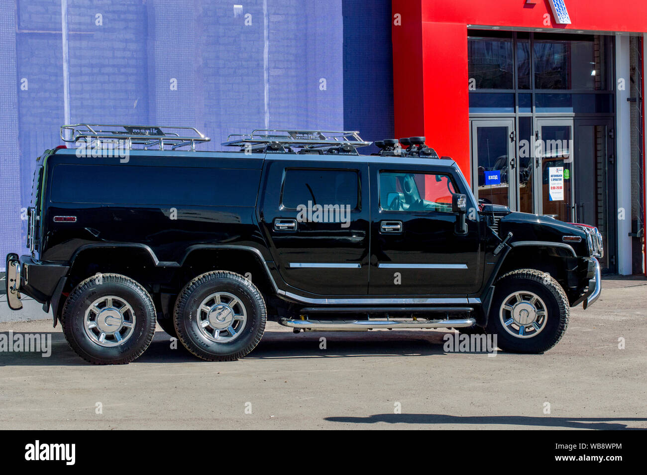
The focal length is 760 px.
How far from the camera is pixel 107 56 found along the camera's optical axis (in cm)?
1198

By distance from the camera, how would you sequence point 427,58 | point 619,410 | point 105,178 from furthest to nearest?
point 427,58 → point 105,178 → point 619,410

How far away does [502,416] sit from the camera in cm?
571

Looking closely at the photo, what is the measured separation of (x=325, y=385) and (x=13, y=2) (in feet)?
26.2

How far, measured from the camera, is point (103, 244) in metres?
7.54

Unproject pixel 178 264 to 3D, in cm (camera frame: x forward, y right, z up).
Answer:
(771, -146, -27)

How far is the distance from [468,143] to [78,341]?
308 inches

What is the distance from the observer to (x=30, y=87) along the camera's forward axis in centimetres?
1147

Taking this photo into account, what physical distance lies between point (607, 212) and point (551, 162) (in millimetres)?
1664

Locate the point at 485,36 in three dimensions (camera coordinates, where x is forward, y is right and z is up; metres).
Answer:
(13.94, 2.94, 3.67)

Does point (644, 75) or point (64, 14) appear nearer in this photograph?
point (64, 14)

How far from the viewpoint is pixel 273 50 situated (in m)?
13.0

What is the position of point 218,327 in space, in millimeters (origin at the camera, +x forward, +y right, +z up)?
(7750, -1067, -911)

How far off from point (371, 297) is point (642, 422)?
316 centimetres

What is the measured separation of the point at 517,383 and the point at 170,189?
12.7ft

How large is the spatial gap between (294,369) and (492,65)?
8.63 m

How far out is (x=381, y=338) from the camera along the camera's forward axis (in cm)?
955

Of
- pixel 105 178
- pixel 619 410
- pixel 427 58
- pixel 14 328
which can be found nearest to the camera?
pixel 619 410

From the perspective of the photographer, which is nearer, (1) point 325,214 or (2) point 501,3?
(1) point 325,214

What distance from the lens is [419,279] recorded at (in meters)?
8.09

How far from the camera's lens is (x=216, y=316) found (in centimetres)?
771

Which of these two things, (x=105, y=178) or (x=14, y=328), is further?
(x=14, y=328)

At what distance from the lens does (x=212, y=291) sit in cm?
766
